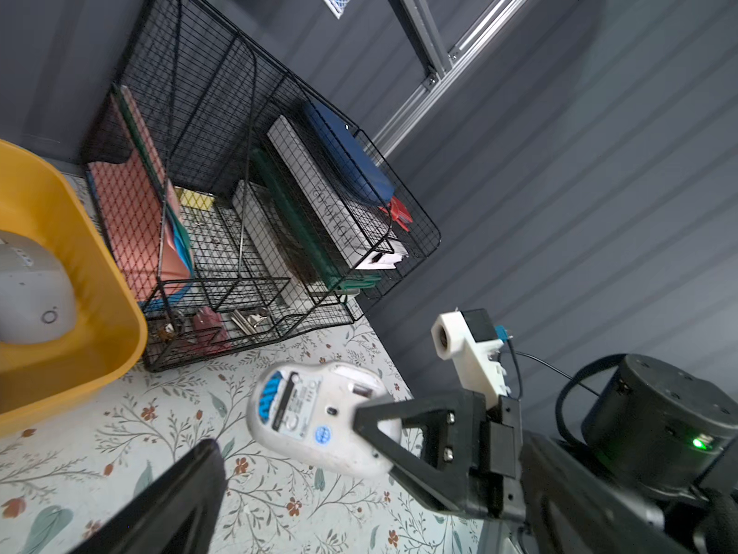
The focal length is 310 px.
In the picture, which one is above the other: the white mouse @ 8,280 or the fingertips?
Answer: The white mouse @ 8,280 appears above the fingertips in the picture.
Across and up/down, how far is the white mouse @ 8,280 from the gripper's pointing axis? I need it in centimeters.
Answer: Shift 28.4 centimeters left and 2.4 centimeters down.
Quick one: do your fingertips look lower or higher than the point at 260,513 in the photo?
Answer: In the photo, the fingertips appear higher than the point at 260,513.
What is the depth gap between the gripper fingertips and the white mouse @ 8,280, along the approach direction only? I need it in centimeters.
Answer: That'd be 15.4 centimeters.
